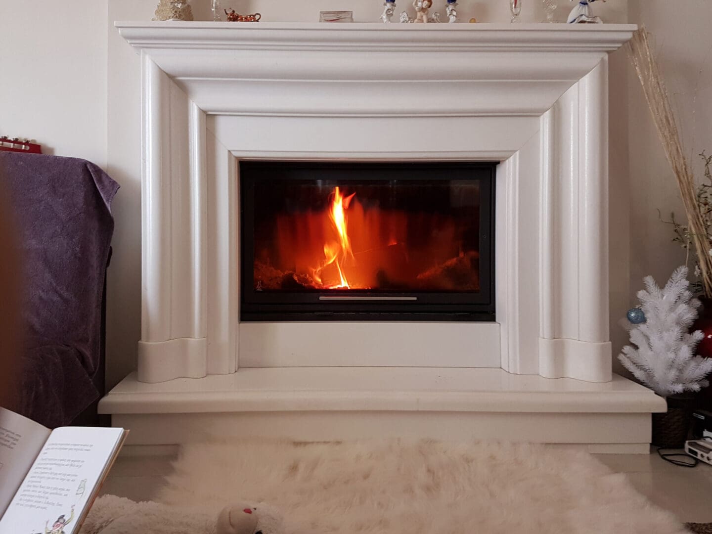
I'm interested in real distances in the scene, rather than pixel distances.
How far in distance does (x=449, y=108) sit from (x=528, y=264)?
62 centimetres

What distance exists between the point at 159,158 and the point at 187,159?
100mm

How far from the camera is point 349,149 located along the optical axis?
185 cm

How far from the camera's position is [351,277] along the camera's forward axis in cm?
205

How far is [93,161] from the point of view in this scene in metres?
2.04

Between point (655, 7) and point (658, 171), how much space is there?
662 mm

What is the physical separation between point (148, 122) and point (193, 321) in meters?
0.68

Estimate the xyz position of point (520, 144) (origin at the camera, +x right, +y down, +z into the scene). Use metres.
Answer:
(0.58, -0.44, 1.84)

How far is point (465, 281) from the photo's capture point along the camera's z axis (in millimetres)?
2031

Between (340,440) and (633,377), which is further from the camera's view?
(633,377)

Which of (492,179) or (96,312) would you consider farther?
(492,179)

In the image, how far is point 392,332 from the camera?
193cm

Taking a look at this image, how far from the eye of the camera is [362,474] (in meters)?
1.43

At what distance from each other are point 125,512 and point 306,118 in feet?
4.32

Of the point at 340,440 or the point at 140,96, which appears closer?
the point at 340,440

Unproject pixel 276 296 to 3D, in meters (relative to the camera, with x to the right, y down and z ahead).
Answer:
(-0.31, 0.11, 1.99)

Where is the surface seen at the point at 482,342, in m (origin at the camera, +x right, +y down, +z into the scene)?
(0.47, 0.28, 1.94)

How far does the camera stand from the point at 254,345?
1.93 m

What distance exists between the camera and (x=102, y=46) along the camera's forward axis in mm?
2057

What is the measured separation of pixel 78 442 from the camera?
81 cm

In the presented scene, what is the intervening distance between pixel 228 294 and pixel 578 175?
128 centimetres
